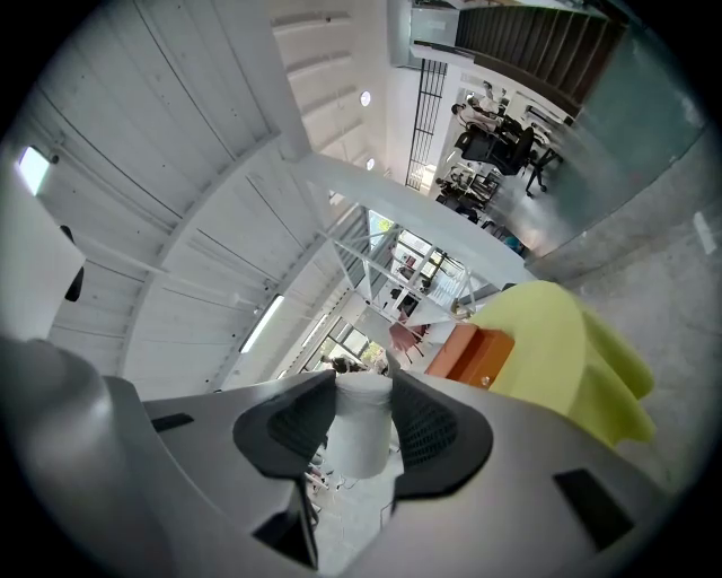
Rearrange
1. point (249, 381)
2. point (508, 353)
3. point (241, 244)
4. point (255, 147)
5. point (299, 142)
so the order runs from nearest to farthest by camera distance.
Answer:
1. point (508, 353)
2. point (255, 147)
3. point (299, 142)
4. point (241, 244)
5. point (249, 381)

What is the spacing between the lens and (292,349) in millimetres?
4646

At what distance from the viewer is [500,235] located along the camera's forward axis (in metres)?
1.292

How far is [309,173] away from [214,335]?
2782 millimetres

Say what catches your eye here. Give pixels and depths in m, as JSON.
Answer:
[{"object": "box", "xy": [481, 352], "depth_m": 0.434}]

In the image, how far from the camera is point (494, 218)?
2.838 meters

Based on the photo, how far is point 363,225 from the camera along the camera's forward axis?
208.3 centimetres

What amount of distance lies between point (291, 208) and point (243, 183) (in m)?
0.856

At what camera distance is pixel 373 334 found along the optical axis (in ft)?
17.196

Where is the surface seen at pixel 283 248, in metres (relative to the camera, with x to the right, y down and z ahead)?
(-1.337, -0.641, 2.620)

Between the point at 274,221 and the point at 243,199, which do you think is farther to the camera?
the point at 274,221

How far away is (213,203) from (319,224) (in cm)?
194.4

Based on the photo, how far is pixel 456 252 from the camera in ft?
4.309

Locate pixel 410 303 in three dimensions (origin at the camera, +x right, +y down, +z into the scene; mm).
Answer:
(1508, 512, 5574)

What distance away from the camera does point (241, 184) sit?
55.90 inches

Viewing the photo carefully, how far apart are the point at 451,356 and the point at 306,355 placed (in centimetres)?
548.5

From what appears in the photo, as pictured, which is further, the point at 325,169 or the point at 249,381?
the point at 249,381

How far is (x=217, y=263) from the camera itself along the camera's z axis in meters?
1.687
